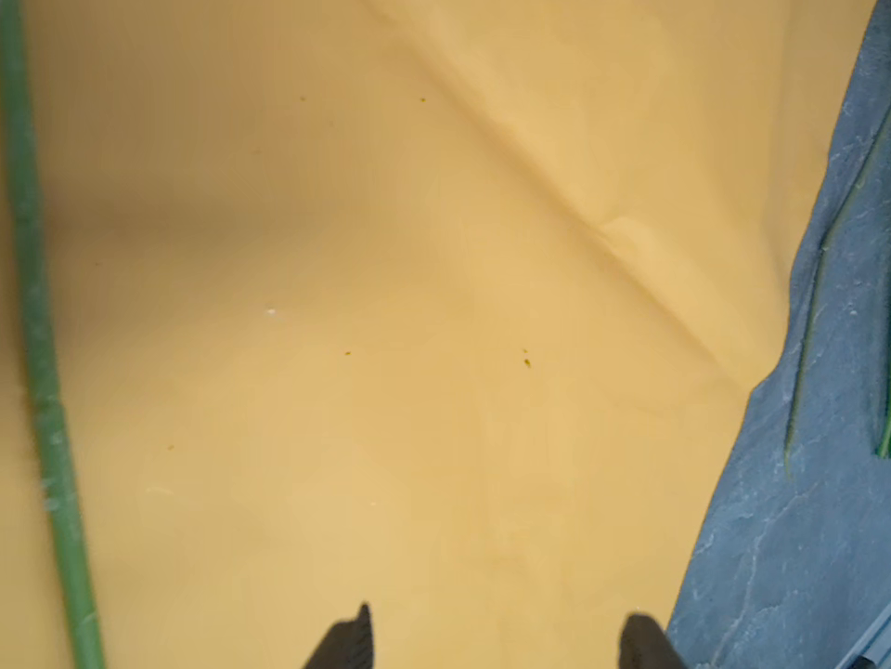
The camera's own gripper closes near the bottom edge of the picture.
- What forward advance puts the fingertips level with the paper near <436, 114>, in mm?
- 127 mm forward.
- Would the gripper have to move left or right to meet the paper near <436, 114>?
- left
